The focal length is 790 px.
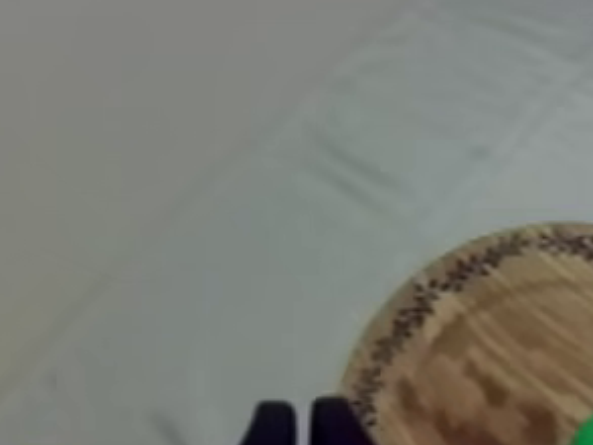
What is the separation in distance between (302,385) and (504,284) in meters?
0.18

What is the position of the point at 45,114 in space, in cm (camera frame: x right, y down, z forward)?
(-20.1, -8.8, 60.4)

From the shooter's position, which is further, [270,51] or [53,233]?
[270,51]

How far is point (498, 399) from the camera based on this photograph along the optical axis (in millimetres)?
557

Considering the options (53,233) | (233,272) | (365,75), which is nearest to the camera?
(53,233)

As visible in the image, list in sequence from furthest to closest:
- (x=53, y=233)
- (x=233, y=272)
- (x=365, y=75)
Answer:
1. (x=365, y=75)
2. (x=233, y=272)
3. (x=53, y=233)

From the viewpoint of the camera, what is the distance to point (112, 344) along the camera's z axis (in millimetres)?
709

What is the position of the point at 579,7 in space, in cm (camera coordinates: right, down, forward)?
(30.2, -23.0, 77.6)

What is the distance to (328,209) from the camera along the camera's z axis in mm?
727

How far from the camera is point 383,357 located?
60.7 centimetres

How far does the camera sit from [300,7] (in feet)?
2.42

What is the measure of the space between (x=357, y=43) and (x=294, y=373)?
35.5 centimetres

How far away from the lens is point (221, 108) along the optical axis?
0.72m

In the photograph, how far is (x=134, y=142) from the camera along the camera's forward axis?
667 mm

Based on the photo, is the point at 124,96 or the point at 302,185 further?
the point at 302,185

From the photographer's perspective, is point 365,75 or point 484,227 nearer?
point 484,227

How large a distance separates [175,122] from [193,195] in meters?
0.08

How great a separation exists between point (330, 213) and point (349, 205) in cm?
1.8

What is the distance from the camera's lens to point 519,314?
0.59 metres

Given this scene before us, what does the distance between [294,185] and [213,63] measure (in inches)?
5.68

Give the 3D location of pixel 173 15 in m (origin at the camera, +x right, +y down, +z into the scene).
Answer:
(-0.105, -0.177, 0.647)

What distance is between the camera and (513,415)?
54.6 centimetres

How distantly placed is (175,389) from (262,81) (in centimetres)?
29.7
